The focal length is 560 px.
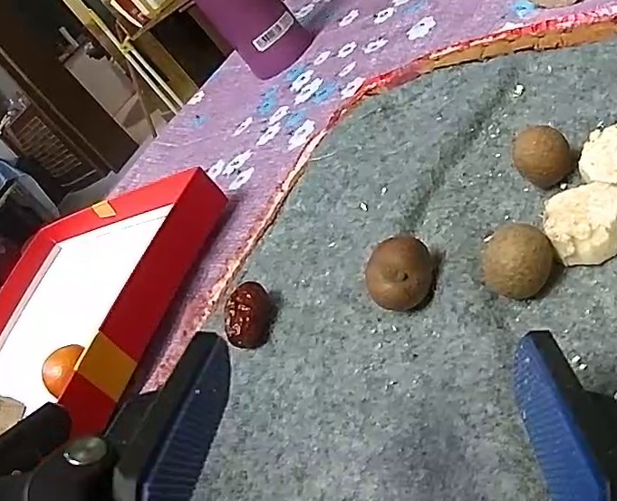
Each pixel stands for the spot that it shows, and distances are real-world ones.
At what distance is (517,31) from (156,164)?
0.368 metres

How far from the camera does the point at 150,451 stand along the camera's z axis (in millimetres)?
80

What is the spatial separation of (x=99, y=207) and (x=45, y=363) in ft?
0.582

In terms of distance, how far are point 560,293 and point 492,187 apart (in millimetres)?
65

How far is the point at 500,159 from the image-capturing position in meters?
0.219

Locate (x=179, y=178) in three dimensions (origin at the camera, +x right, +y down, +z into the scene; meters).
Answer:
(-0.086, -0.047, 0.363)

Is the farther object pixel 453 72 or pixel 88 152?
pixel 88 152

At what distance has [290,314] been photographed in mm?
238

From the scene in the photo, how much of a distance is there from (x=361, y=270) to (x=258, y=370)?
59mm

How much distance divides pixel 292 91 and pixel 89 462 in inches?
15.56

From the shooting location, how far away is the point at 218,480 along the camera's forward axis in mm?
200

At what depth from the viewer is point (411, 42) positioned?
14.12 inches

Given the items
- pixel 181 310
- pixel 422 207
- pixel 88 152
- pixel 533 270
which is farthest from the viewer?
pixel 88 152

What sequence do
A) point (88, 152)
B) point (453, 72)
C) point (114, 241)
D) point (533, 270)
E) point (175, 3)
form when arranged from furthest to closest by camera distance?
1. point (88, 152)
2. point (175, 3)
3. point (114, 241)
4. point (453, 72)
5. point (533, 270)

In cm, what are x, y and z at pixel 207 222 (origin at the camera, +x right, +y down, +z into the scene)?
(-6.2, -1.7, 33.9)

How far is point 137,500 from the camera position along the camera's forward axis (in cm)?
7.1

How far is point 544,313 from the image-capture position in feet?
0.525

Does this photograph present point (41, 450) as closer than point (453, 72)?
Yes

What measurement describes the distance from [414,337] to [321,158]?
0.143m

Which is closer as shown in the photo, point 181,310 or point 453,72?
point 453,72

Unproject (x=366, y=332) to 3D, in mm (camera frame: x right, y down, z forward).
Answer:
(21, 30, 204)

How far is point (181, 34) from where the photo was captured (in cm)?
220.3

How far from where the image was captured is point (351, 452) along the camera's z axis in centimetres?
17.4
